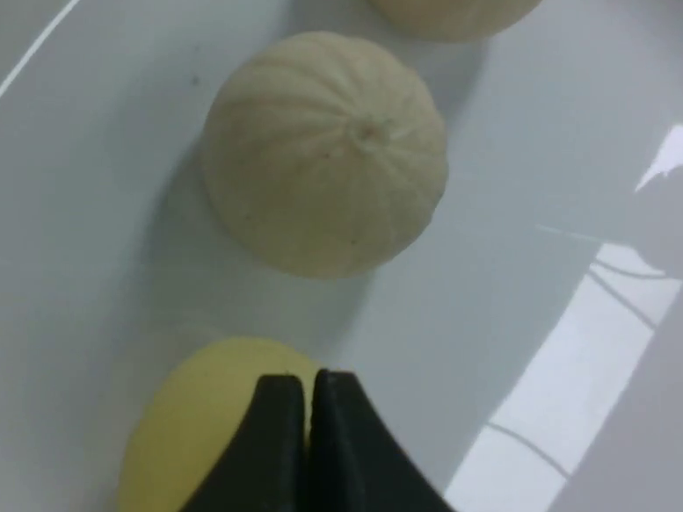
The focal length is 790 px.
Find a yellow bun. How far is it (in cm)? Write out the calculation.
Pixel: (185, 429)
Endpoints: (117, 493), (286, 346)
Apparent size = √((286 − 117)² + (493 − 346)²) = 224 px
Physical size ≈ 4.3 cm
Distance from the camera = focal length × physical size ÷ apparent size = 790 × 4.3 ÷ 224 = 15.2 cm
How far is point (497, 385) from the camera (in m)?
0.195
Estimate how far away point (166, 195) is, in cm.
17.6
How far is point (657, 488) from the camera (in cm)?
20.5
